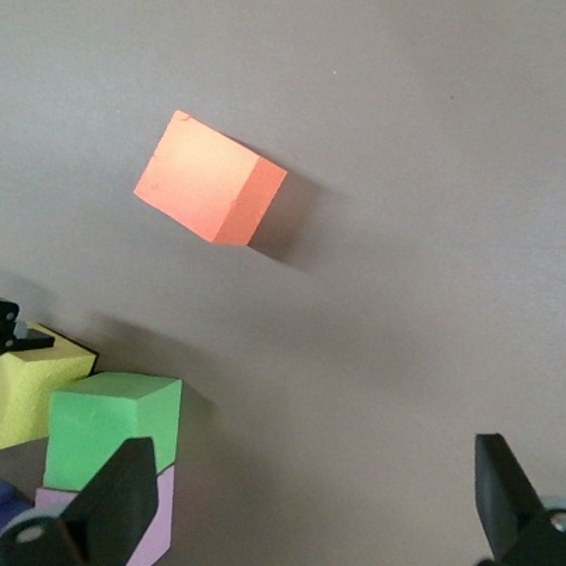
Query: how much further does the gripper need to advance to be level with the orange block located at (203, 180)
(in cm)
Result: About 16.7 cm
Query: The orange block located at (203, 180) — how much sideways and how much up or down to line up in cm?
Result: Left: 7.5 cm; up: 8.0 cm
Query: Suppose you drive the end effector forward by 7.1 cm. Would you still come up short of the green block located at (107, 408)? (Y/N)
Result: Y
Query: In 3D, how far are the fingertips from the lime-yellow block located at (4, 401) in cm?
Result: About 25.1 cm
Query: Q: lateral offset of the pink block located at (154, 544) from the end effector's fingertips. (in cm)
Result: Left: 11.8 cm
